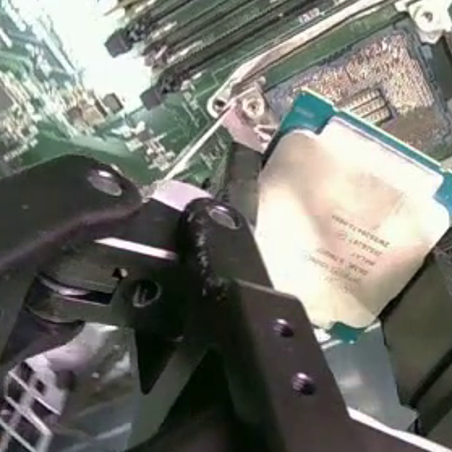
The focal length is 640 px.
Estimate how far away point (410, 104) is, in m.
0.243
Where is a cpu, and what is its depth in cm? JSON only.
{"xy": [366, 222], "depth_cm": 14.3}
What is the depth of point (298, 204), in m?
0.141
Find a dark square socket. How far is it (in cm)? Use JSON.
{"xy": [373, 80], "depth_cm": 23.8}
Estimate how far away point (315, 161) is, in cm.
13.6
